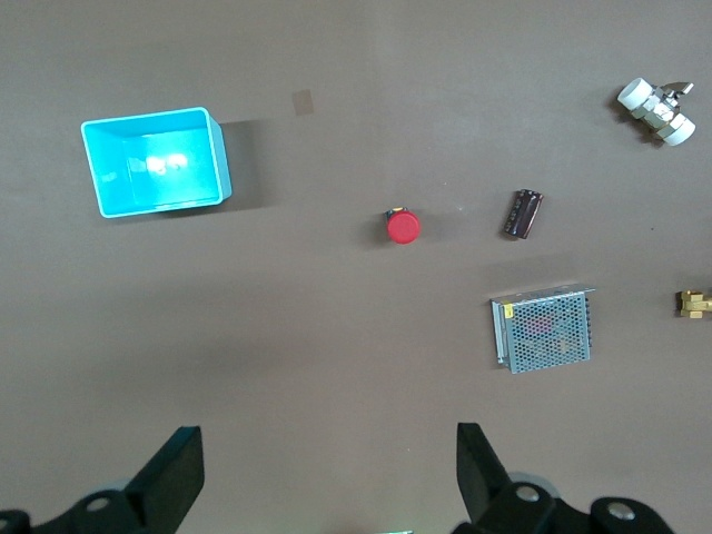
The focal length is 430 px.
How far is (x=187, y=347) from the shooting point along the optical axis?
0.60 meters

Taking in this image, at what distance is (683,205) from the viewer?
58.1 centimetres

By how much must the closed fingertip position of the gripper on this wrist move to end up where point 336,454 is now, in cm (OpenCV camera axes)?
(-2.4, 20.8, 47.2)

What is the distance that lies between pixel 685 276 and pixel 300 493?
639 millimetres

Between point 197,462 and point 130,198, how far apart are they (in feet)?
1.63

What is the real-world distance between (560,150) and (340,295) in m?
0.35

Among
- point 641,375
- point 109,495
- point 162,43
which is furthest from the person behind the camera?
point 641,375

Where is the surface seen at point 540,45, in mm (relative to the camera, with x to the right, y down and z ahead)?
(227, -286, 538)

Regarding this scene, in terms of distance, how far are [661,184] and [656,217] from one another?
0.04 meters

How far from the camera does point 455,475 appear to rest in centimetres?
64.9

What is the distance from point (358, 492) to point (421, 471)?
0.10 m

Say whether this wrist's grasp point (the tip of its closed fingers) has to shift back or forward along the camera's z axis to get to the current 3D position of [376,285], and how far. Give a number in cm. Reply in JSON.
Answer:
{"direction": "forward", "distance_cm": 42.7}

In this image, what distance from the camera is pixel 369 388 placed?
61.9 centimetres

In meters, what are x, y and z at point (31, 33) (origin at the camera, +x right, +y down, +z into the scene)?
(-0.399, -0.290, 0.522)

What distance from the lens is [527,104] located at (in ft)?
1.81

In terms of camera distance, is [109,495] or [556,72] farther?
[556,72]

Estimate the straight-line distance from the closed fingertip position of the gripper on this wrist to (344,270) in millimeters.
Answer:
427

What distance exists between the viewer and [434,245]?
1.913 feet

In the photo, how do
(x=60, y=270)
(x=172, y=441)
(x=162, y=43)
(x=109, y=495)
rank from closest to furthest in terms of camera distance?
(x=109, y=495)
(x=172, y=441)
(x=162, y=43)
(x=60, y=270)

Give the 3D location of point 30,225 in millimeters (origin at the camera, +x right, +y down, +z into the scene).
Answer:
(-434, -62, 564)

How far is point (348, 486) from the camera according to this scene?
64.8 cm

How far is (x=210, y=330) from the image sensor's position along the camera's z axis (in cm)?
59.7

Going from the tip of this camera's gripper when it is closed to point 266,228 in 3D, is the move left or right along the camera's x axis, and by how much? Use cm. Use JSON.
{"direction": "left", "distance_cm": 11.3}

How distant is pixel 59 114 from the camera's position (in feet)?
1.77

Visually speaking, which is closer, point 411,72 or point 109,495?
point 109,495

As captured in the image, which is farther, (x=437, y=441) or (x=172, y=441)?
(x=437, y=441)

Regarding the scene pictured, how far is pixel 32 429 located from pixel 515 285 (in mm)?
720
